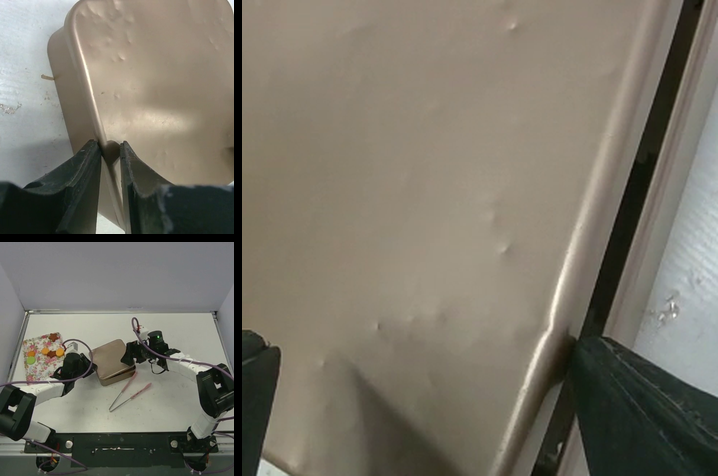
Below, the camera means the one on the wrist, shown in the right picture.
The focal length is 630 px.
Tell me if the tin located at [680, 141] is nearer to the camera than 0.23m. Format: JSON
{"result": true}
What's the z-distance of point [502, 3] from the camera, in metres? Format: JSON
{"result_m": 0.164}
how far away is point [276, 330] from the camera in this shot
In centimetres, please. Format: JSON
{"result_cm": 17.4}
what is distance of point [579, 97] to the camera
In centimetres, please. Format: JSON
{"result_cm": 15.0}
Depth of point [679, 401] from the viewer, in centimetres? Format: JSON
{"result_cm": 10.3}
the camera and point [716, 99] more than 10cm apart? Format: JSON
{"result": true}
